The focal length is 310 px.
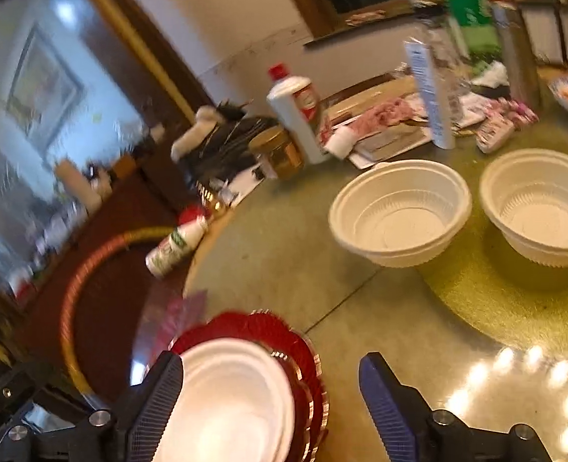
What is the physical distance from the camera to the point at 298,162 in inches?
20.97

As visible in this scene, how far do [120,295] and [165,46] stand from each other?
1382 mm

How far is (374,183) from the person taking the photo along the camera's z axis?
1.149 feet

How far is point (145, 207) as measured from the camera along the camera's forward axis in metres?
1.297

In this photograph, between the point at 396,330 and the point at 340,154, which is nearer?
the point at 396,330

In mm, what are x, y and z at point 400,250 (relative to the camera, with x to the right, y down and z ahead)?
(96, 14, 243)

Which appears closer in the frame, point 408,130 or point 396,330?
point 396,330

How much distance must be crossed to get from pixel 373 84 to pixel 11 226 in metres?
3.442

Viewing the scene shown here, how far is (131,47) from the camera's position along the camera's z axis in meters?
1.294

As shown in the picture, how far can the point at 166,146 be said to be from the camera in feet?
4.709

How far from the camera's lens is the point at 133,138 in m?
1.309

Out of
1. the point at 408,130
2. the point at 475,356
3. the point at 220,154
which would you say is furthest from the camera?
the point at 220,154

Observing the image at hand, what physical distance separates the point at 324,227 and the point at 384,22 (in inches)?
55.70

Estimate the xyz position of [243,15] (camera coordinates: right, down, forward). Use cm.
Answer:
(-20.9, -125.4, 145.0)

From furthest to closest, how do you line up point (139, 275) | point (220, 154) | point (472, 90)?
point (139, 275) → point (220, 154) → point (472, 90)

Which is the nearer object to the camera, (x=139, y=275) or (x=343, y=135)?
(x=343, y=135)

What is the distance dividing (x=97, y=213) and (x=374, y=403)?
4.267 feet

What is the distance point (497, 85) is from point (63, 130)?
3.389 metres

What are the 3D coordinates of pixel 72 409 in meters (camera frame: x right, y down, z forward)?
(-0.871, 0.699, 0.882)

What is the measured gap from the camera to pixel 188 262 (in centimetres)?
56.7

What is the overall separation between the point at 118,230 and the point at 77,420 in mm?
849

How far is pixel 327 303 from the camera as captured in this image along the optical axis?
0.338m

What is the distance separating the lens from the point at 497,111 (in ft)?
1.303
